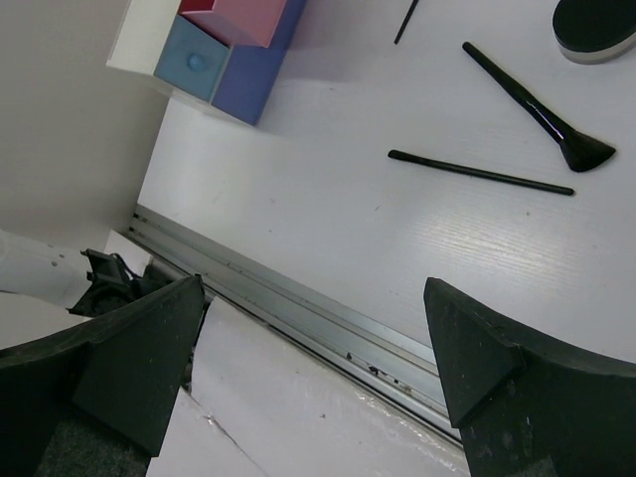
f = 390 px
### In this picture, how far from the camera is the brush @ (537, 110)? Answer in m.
It's 0.323 m away.

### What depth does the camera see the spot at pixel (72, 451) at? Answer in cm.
7.6 cm from the camera.

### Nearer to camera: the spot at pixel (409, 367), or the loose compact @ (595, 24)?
That would be the loose compact @ (595, 24).

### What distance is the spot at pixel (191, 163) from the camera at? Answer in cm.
I'd estimate 66.9 cm.

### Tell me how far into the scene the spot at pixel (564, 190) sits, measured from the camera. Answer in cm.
It's about 30.2 cm away.

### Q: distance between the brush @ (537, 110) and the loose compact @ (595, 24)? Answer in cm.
That's roughly 6.9 cm.

